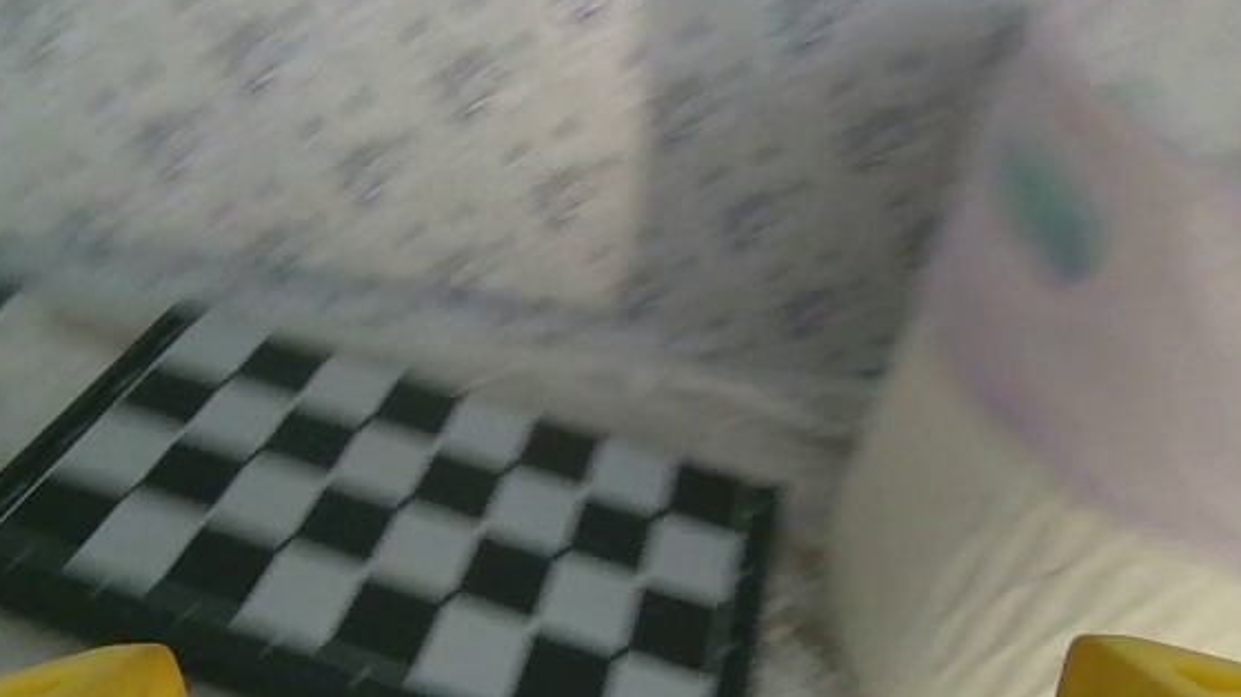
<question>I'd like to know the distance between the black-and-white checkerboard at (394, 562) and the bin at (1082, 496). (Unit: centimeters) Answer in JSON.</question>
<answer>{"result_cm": 27.9}</answer>
